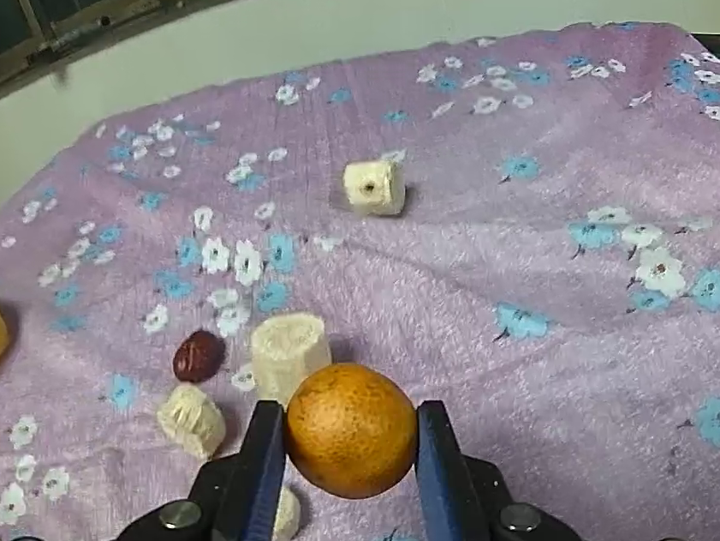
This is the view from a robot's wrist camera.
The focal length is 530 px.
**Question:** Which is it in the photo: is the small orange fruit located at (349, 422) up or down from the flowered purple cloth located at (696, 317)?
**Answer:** down

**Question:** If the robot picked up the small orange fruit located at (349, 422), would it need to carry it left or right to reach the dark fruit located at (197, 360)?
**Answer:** left

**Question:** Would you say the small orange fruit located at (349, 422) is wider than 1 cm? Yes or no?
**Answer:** yes

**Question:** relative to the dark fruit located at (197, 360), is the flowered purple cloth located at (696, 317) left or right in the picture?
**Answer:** right

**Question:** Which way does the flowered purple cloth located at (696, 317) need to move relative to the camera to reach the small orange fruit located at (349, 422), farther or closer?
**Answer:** closer

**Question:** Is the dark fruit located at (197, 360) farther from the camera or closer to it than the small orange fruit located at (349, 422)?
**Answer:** farther

